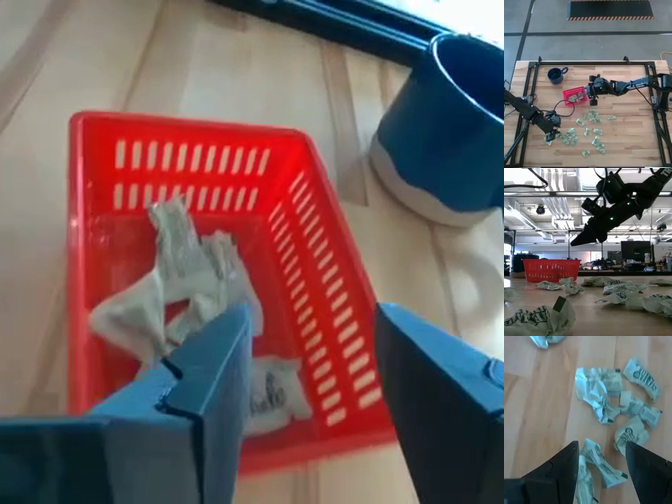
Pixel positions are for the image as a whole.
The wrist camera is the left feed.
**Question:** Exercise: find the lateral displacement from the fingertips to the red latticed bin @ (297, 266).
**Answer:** Looks like 0.002 m to the left.

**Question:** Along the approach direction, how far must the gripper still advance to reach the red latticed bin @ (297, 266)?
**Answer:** Looks like 0.114 m.

